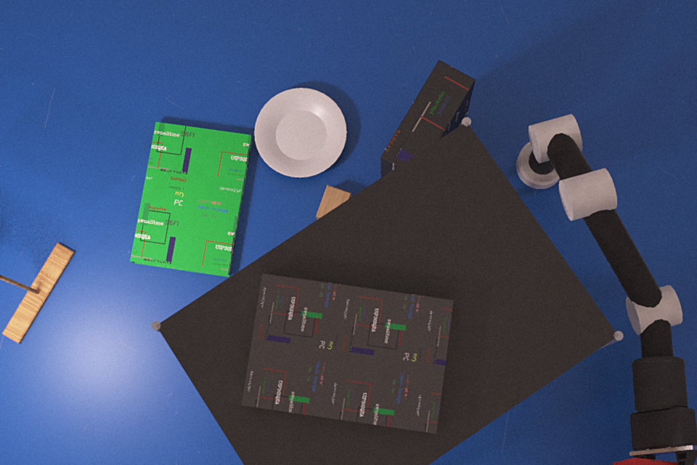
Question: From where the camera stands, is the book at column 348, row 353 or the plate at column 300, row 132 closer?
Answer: The book is nearer.

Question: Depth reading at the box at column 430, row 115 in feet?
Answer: 5.1 ft or so.

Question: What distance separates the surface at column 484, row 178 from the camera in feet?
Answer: Somewhere near 4.0 ft.

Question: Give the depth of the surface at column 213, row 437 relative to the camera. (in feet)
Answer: 5.6 ft or so.

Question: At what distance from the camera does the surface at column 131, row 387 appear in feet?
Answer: Roughly 5.6 ft from the viewpoint.

